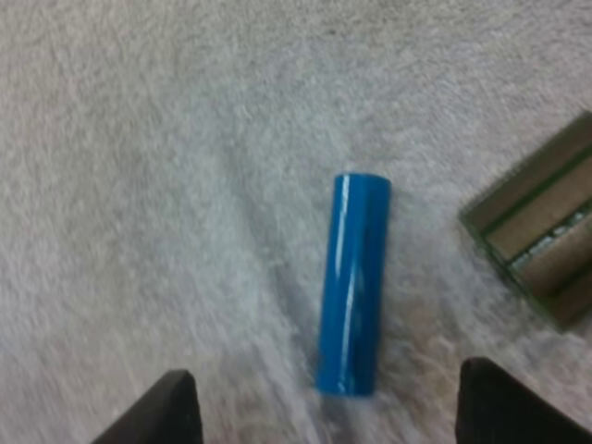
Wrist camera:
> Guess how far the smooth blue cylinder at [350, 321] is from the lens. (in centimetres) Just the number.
16.4
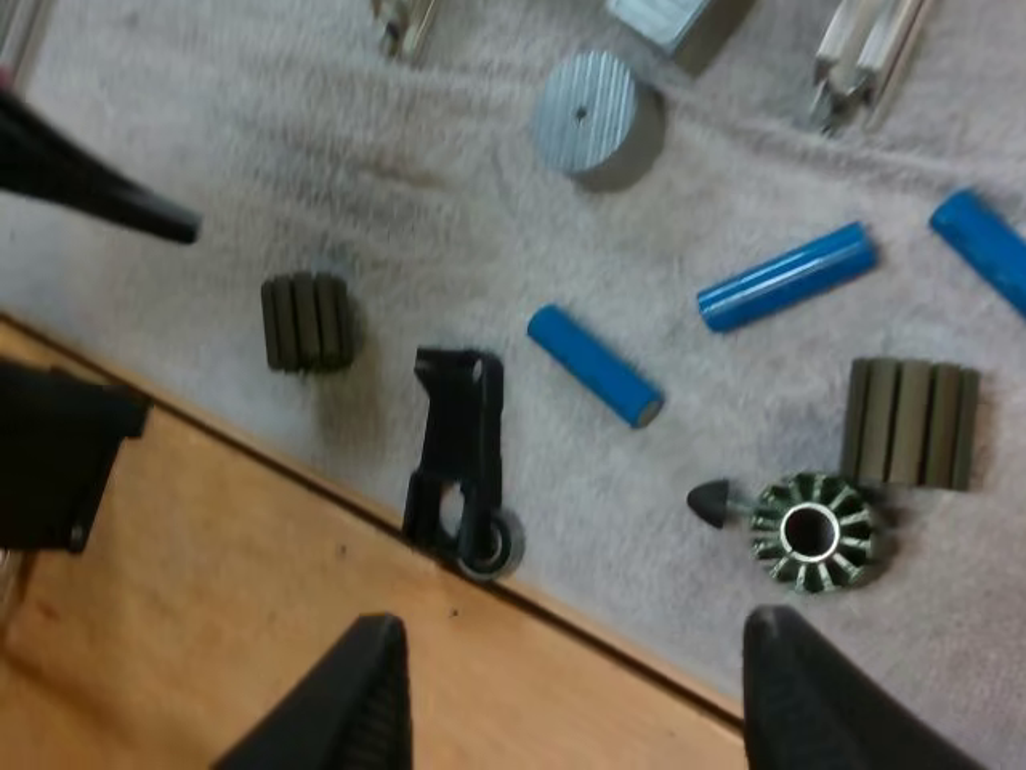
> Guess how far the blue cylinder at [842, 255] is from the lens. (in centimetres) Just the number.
35.0
